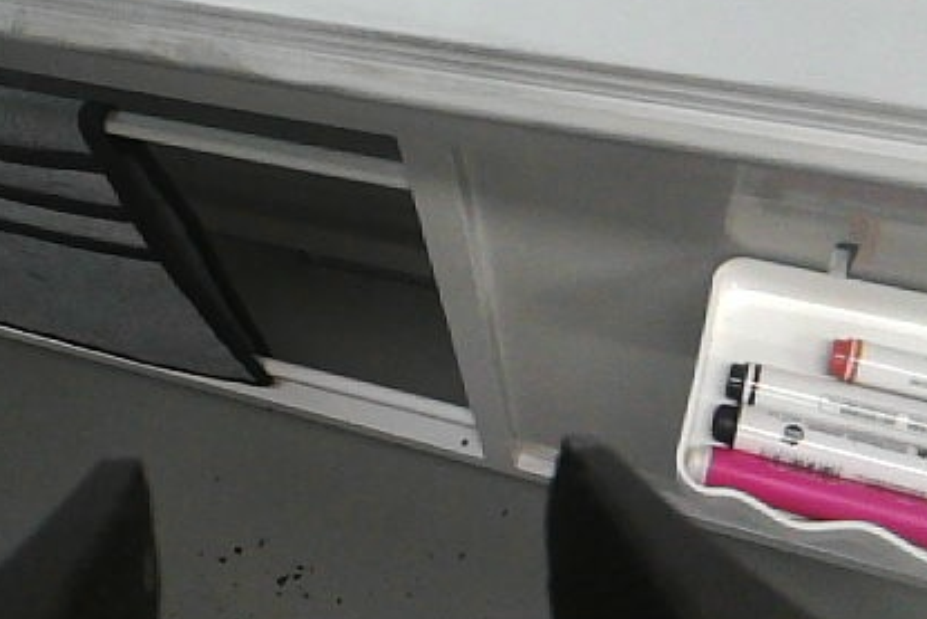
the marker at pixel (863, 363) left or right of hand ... Right
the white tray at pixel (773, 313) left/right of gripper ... Right
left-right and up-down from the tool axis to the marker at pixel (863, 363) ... 173 millimetres right; 101 millimetres down
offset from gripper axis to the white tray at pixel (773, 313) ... 149 millimetres right; 91 millimetres down
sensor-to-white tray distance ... 382 millimetres
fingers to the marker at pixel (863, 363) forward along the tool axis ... 228 millimetres
